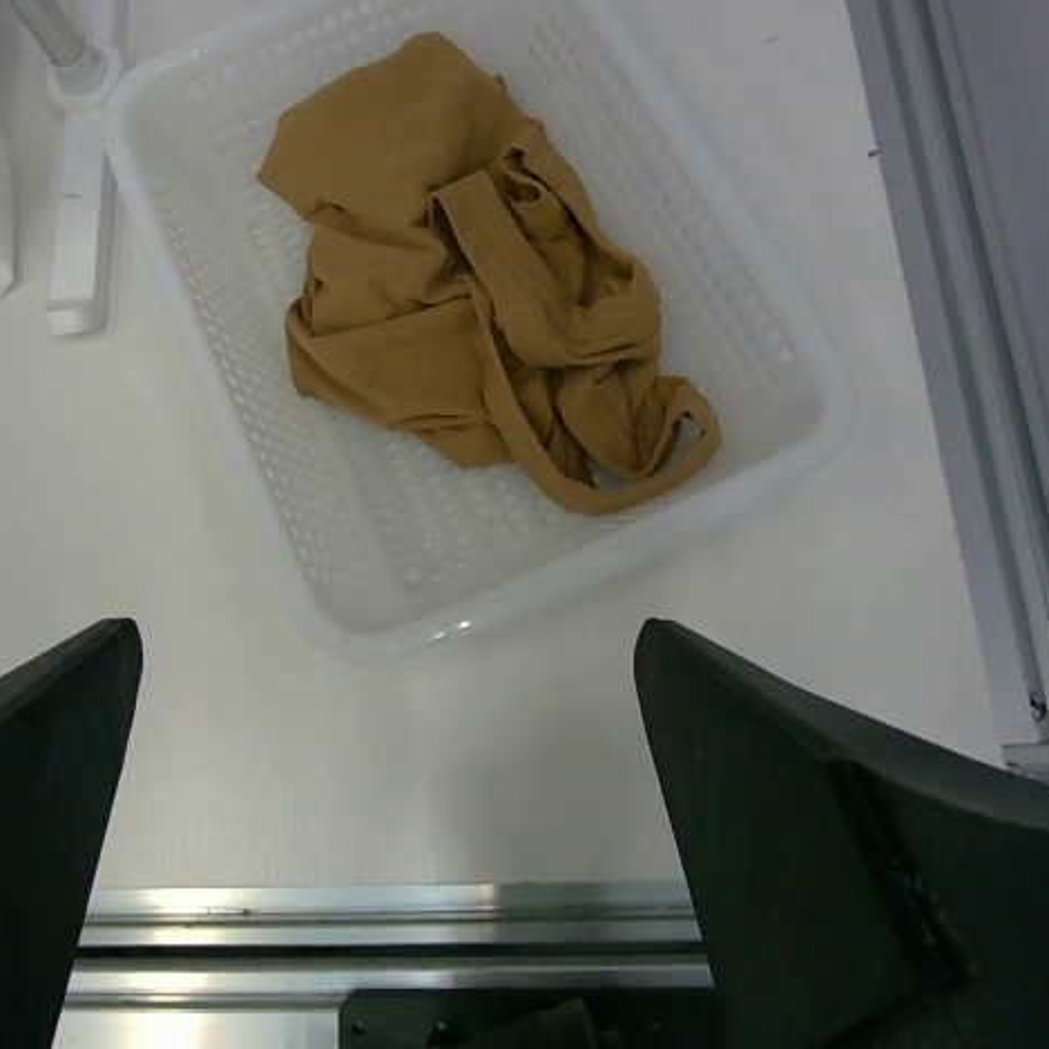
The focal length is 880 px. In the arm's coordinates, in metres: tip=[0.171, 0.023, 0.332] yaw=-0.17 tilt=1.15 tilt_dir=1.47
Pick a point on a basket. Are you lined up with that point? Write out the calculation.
Basket: at (402, 547)
Going straight down, the gripper lands at: (483, 727)
Error right in the image ≈ -0.042 m
Error up in the image ≈ 0.097 m
Image right, in the arm's axes = (cos(yaw), sin(yaw)) = (cos(-0.17), sin(-0.17)) = (0.986, -0.169)
Image up, in the arm's axes = (-sin(yaw), cos(yaw)) = (0.169, 0.986)
Move = error right × image right + error up × image up = -0.042 × (0.986, -0.169) + 0.097 × (0.169, 0.986) = (-0.025, 0.103) m
Goal = tip + move = (0.171, 0.023) + (-0.025, 0.103) = (0.146, 0.126) m
Distance to move = √((-0.025)² + 0.103²) = 0.106 m
Lined up (within 0.02 m)? 0.106 ≥ 0.02, so no
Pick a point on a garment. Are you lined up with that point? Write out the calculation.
Garment: at (472, 318)
Going straight down, the gripper lands at: (483, 727)
Error right in the image ≈ 0.003 m
Error up in the image ≈ 0.214 m
Image right, in the arm's axes = (cos(yaw), sin(yaw)) = (cos(-0.17), sin(-0.17)) = (0.986, -0.169)
Image up, in the arm's axes = (-sin(yaw), cos(yaw)) = (0.169, 0.986)
Move = error right × image right + error up × image up = 0.003 × (0.986, -0.169) + 0.214 × (0.169, 0.986) = (0.039, 0.210) m
Goal = tip + move = (0.171, 0.023) + (0.039, 0.210) = (0.210, 0.233) m
Distance to move = √(0.039² + 0.210²) = 0.214 m
Lined up (within 0.02 m)? 0.214 ≥ 0.02, so no
